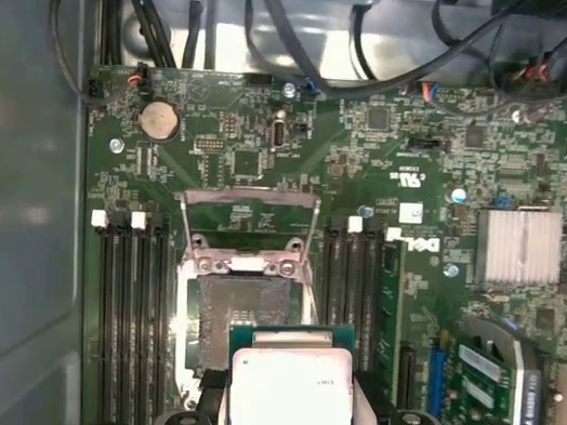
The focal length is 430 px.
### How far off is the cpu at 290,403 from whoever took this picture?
14 cm

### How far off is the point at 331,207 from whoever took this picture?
25 cm

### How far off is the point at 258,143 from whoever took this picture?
24 cm

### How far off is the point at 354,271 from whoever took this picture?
25 cm

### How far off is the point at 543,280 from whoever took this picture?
25 cm

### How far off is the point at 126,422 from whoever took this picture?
24 cm

